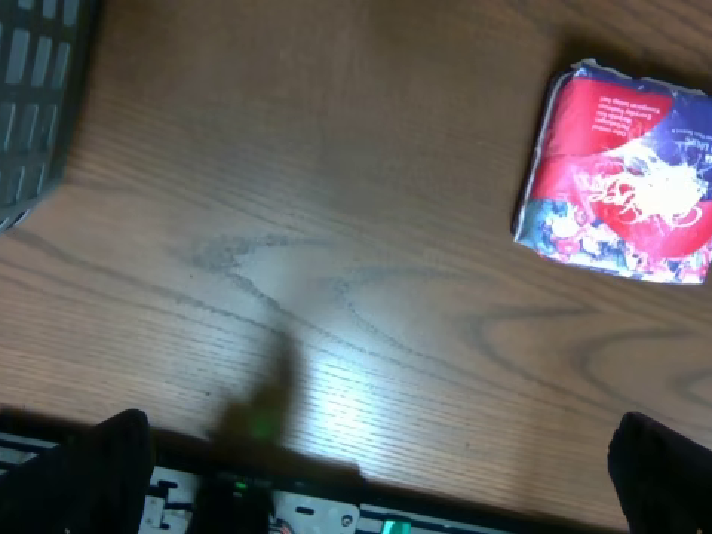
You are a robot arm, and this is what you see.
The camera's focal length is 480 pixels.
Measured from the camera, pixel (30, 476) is 2.7 in away.
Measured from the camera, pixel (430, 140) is 13.6 in away.
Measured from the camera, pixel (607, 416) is 16.0 in away.
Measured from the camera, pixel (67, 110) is 12.6 in away.
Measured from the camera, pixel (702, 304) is 15.1 in away.
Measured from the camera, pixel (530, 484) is 16.6 in away.
